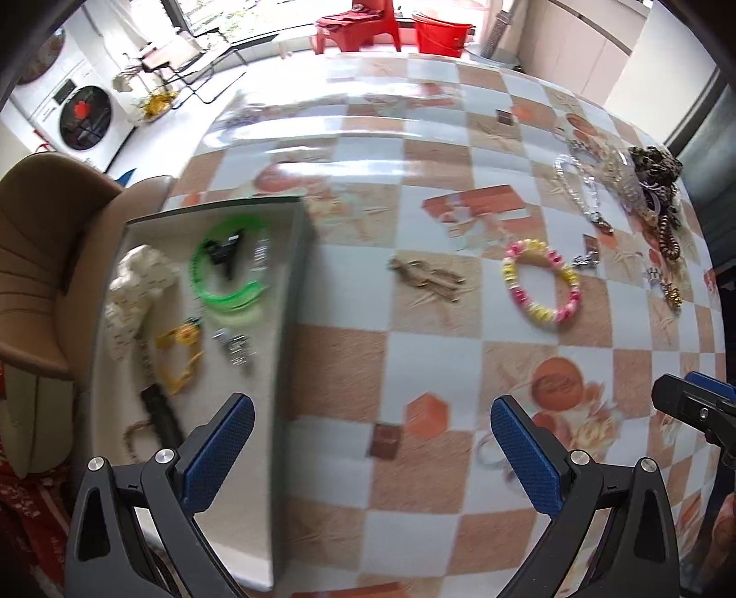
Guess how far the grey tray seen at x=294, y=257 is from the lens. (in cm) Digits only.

17.8

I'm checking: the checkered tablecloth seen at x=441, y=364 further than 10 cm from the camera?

Yes

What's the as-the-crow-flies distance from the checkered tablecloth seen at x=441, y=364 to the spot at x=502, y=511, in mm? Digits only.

124

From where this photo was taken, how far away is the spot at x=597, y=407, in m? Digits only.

0.166

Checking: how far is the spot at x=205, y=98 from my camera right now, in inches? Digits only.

46.3

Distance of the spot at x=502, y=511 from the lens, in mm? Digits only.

154

